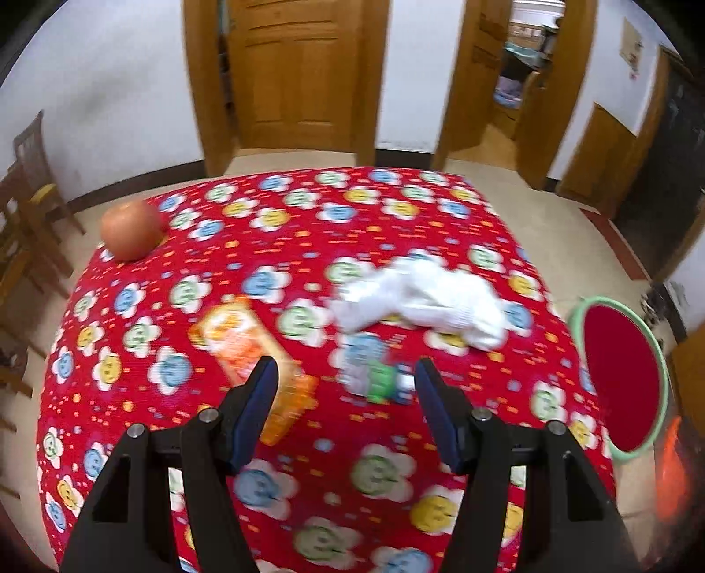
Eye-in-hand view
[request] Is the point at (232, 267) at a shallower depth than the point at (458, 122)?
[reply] Yes.
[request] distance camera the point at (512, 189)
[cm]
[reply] Around 150.5 cm.
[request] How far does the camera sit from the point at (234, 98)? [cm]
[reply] Around 127.9 cm.
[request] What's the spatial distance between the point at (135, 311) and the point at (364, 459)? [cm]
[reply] Around 23.0 cm.
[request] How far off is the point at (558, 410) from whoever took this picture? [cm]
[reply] Around 15.9 cm.
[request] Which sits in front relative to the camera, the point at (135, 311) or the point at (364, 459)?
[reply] The point at (364, 459).
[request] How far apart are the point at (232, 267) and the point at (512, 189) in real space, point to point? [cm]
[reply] Around 188.6 cm.
